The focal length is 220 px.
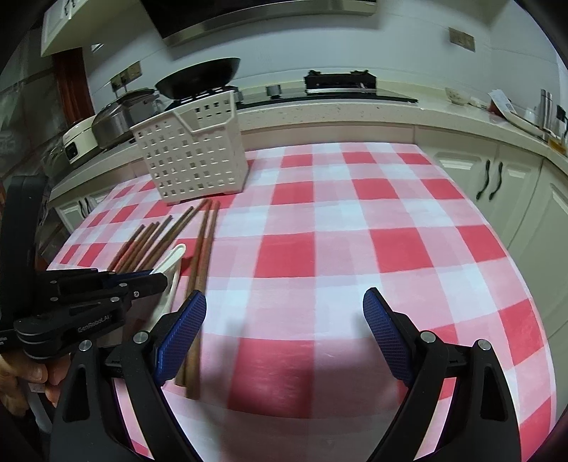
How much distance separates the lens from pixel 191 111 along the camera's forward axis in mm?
289

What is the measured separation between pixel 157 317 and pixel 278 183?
24.5cm

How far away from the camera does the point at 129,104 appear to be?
602mm

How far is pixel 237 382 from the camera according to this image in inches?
4.87

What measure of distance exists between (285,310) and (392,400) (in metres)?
0.106

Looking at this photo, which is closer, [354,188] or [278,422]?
[278,422]

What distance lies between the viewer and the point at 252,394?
11.7cm

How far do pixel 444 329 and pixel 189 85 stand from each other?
772mm

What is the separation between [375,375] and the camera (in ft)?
0.374

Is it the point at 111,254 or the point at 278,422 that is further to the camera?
the point at 111,254

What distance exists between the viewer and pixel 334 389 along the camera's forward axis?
112mm

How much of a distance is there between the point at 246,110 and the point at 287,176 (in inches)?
7.58

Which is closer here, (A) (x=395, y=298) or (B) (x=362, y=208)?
(A) (x=395, y=298)

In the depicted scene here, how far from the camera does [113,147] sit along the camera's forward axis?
0.665 meters

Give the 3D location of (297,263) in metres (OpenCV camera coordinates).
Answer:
(0.011, 0.026, 0.200)

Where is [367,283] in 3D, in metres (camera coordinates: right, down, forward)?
(0.069, 0.040, 0.171)

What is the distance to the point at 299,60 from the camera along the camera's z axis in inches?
28.72

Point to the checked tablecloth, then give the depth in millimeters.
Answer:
[355,249], 202 millimeters
